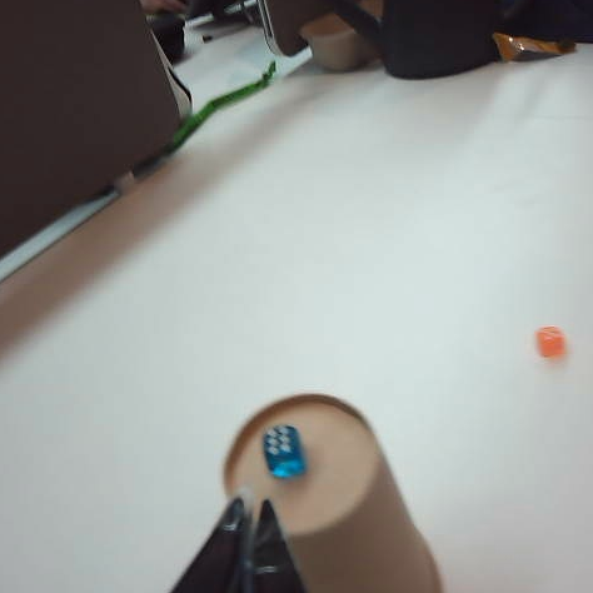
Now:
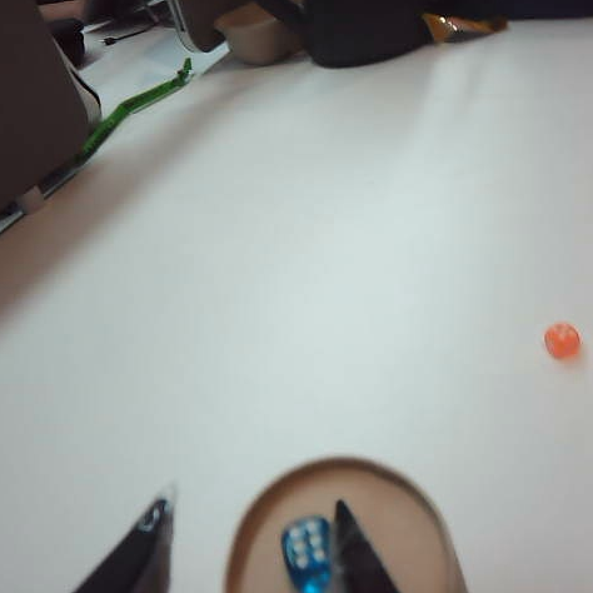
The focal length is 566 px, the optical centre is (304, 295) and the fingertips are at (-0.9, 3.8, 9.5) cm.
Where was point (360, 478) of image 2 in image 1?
[328, 410]
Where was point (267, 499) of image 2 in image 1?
[263, 416]
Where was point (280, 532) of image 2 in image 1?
[263, 432]
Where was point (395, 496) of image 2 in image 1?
[349, 423]
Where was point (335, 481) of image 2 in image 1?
[311, 410]
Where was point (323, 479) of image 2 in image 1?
[303, 408]
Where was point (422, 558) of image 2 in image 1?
[356, 462]
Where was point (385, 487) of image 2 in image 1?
[344, 417]
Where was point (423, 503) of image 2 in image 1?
[366, 428]
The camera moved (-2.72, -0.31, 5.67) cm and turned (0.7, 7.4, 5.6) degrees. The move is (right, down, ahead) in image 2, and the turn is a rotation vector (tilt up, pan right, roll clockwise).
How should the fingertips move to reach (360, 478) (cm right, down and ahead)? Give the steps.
In image 1: (328, 410)
Lens distortion: small
Without the rotation = (328, 410) rotated by (-0.7, -7.4, -5.6) degrees = (266, 418)
Disparity in x = 266 - 360 = -94 px
Pixels from centre = 266 - 304 = -38 px
Depth = (focal length × move right - pixels from centre × move ahead) / disparity = (566 × (-2.72) - (-38) × 5.67) / (-94) = (-1539.52 - (-215.46)) / (-94) = -1324.06 / (-94) = 14.1 cm
Right of the camera = (x - centre x) × depth / focal length = (360 - 304) × 14.1 / 566 = 1.4 cm
Down from the camera = (y - centre y) × depth / focal length = (478 - 295) × 14.1 / 566 = 4.6 cm
Offset = (right, down, depth) - fingertips = (1.4, 4.6, 14.1) - (-0.9, 3.8, 9.5) = (2.3, 0.8, 4.6) cm
Would the fingertips close on that exact spot? no
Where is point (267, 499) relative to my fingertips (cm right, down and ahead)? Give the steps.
In image 1: (263, 416)
Lens distortion: small
Without the rotation = (263, 416) rotated by (-0.7, -7.4, -5.6) degrees = (201, 432)
Disparity in y = 432 - 499 = -67 px
Pixels from centre = 432 - 295 = 137 px
Depth = (focal length × move down - pixels from centre × move ahead) / disparity = (566 × (-0.31) - 137 × 5.67) / (-67) = (-175.46 - 776.79) / (-67) = -952.25 / (-67) = 14.2 cm
Right of the camera = (x - centre x) × depth / focal length = (267 - 304) × 14.2 / 566 = -0.9 cm
Down from the camera = (y - centre y) × depth / focal length = (499 - 295) × 14.2 / 566 = 5.1 cm
Offset = (right, down, depth) - fingertips = (-0.9, 5.1, 14.2) - (-0.9, 3.8, 9.5) = (0.0, 1.3, 4.7) cm
Would the fingertips close on that exact spot? no
